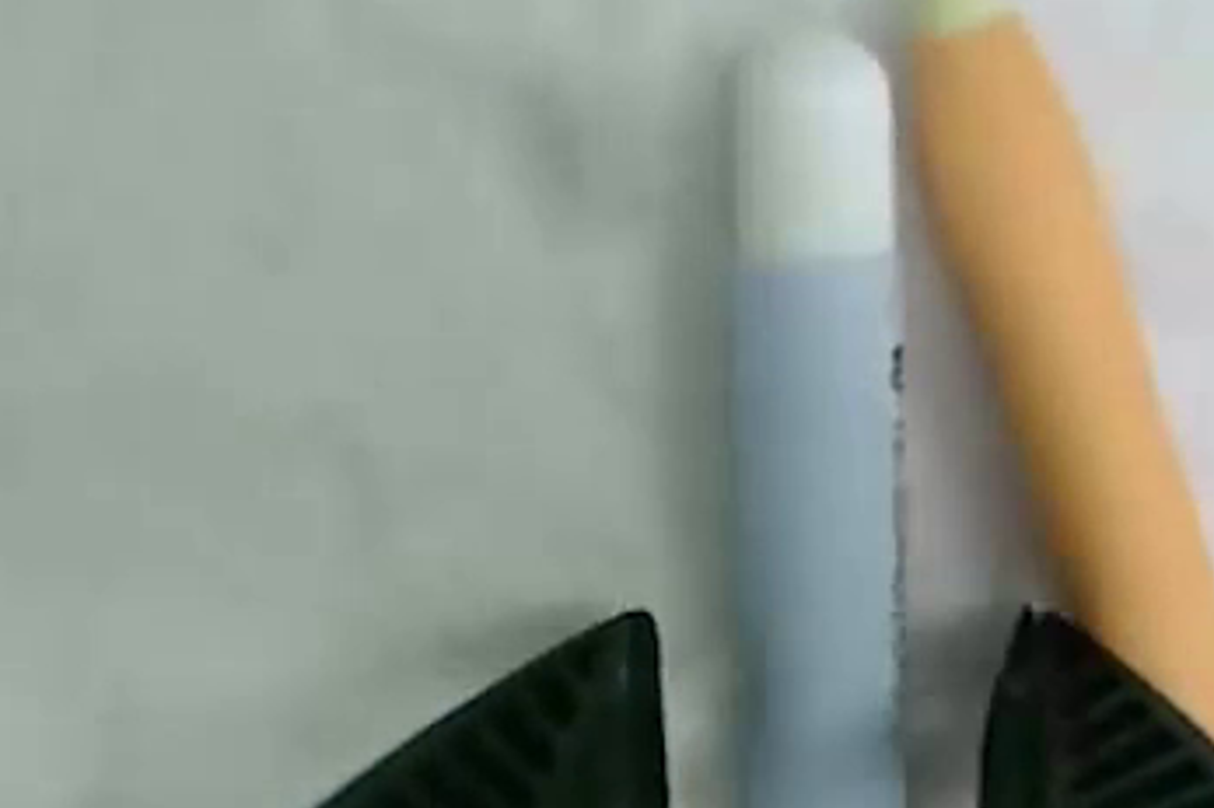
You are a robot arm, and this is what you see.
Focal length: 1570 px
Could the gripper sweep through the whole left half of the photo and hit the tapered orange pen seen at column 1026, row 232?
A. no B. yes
A. no
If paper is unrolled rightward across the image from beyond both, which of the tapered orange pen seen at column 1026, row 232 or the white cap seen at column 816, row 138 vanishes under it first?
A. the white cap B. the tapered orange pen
A. the white cap
